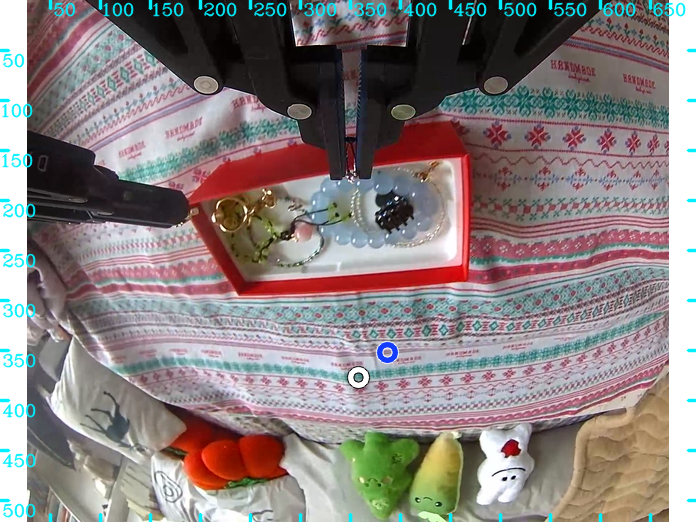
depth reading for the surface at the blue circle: 33 centimetres
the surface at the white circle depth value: 36 centimetres
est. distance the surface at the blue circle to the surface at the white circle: 6 centimetres
